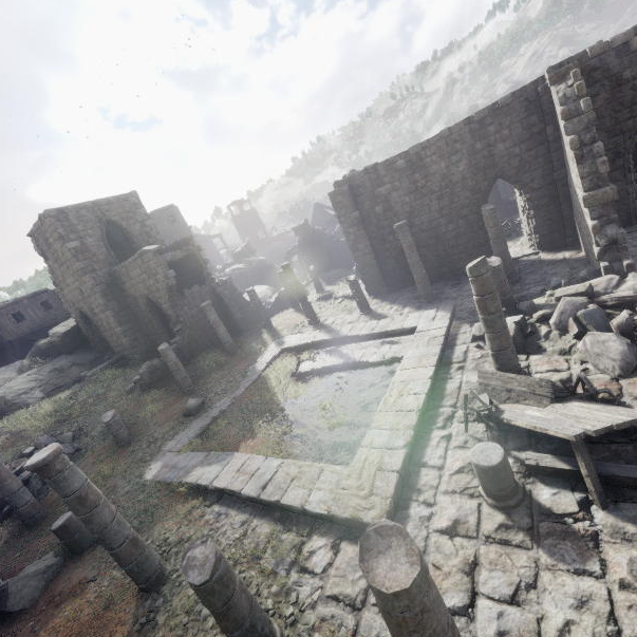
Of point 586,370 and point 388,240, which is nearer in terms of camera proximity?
point 586,370

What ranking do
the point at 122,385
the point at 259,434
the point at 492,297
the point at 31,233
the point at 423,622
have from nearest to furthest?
the point at 423,622, the point at 492,297, the point at 259,434, the point at 122,385, the point at 31,233

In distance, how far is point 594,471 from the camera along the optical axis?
5462 mm

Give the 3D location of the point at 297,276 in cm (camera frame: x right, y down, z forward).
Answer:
(-255, -510, 4027)

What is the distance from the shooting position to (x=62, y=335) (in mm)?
24178

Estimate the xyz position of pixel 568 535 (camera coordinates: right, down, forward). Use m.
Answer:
(3.84, 3.32, 5.31)

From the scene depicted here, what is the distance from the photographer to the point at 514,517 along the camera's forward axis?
588 cm

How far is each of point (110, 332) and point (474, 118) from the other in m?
24.4

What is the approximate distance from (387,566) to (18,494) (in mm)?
13756

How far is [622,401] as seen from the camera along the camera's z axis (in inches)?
267

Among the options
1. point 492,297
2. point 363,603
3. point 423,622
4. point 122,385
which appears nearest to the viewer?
point 423,622

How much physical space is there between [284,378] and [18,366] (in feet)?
78.8

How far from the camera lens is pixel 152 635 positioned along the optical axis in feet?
21.3

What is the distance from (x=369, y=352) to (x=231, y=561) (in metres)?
8.97

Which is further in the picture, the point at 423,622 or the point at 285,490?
the point at 285,490

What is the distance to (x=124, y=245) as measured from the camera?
88.9 feet

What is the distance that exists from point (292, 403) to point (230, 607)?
323 inches

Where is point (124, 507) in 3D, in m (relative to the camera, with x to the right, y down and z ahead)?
(-6.07, 5.88, 10.64)

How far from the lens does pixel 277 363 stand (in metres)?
16.3

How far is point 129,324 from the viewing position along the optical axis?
72.5 ft

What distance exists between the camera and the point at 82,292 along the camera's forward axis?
22.0m

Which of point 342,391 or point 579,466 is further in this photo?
point 342,391

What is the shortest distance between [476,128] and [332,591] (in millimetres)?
17032
